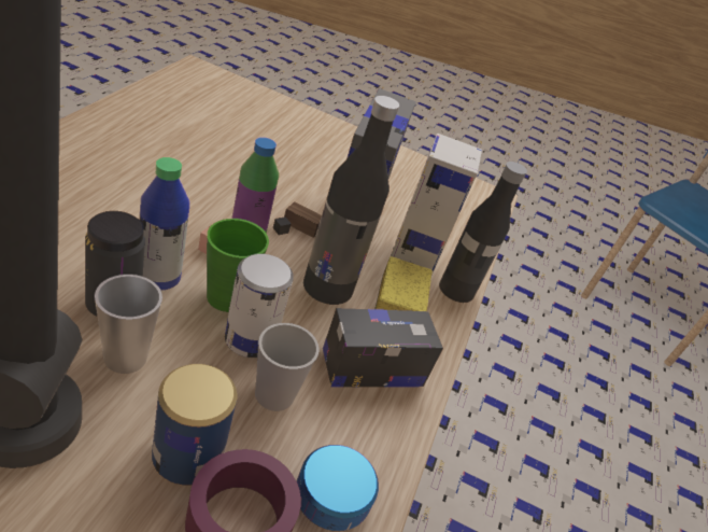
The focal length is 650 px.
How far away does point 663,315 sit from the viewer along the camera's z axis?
2563 millimetres

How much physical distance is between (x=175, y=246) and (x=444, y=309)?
40.8 centimetres

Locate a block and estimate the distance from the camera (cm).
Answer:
(302,219), 101.9 cm

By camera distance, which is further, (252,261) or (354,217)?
(354,217)

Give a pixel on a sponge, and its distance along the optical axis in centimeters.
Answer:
(404, 287), 93.5 centimeters

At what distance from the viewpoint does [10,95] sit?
1.330 ft

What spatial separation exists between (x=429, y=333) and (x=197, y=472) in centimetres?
32.7

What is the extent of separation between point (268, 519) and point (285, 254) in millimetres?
426

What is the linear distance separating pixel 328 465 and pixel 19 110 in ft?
1.48

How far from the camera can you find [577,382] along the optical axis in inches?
83.76

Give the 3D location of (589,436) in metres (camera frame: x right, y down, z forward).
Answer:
(0.714, 0.518, 1.958)

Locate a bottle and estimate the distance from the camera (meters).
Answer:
(257, 184), 0.915 meters

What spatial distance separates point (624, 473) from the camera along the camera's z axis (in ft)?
6.18

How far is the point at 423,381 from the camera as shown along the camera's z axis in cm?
84.0

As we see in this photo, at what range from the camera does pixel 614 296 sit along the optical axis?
257.1cm

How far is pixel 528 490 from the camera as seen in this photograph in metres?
1.75

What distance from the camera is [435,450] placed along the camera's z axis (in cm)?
176.8

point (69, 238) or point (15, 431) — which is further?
point (69, 238)

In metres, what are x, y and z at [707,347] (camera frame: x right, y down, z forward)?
(1.358, 0.312, 2.474)

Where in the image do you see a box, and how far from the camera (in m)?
[437,201], 0.929 m
